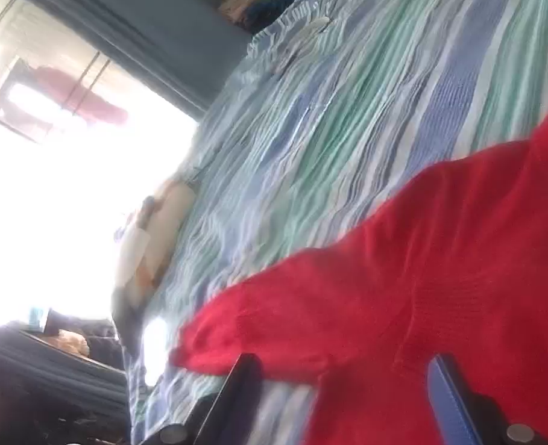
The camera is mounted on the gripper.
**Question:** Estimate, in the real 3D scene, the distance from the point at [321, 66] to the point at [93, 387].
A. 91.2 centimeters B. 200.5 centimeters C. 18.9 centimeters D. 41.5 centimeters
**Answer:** B.

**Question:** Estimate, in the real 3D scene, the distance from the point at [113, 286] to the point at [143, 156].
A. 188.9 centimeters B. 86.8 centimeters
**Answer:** A.

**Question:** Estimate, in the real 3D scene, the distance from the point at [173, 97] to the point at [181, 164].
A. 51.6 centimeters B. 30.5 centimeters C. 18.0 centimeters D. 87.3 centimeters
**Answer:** D.

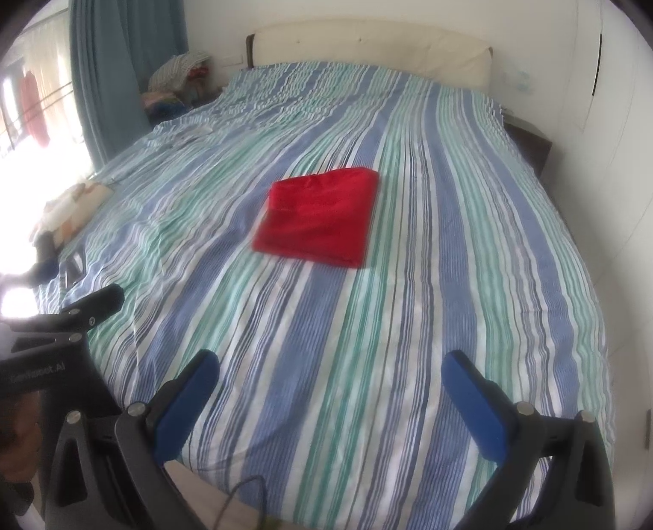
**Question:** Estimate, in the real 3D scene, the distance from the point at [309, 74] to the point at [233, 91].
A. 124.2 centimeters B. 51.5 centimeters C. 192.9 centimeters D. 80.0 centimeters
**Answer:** B.

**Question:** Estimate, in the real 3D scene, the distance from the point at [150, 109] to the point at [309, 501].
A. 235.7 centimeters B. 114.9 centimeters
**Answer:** A.

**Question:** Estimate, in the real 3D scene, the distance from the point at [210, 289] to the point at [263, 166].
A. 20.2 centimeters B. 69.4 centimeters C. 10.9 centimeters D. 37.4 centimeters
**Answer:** D.

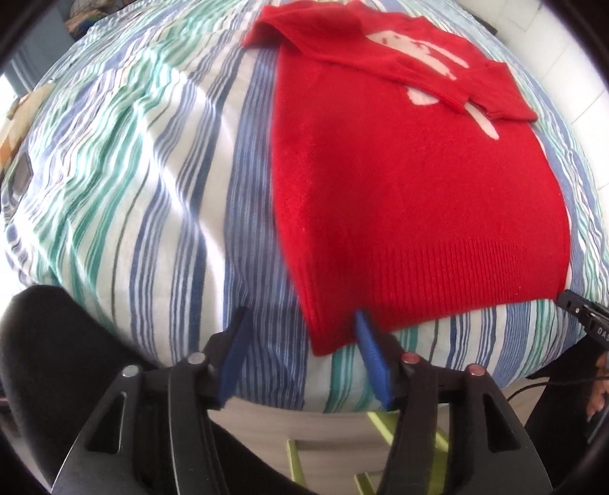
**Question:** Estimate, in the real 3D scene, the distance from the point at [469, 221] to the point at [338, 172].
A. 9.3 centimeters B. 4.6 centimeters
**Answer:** A.

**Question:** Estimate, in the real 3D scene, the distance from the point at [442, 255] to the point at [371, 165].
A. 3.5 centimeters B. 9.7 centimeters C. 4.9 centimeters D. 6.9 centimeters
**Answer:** D.

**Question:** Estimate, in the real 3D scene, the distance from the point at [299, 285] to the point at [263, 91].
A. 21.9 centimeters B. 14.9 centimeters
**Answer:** B.

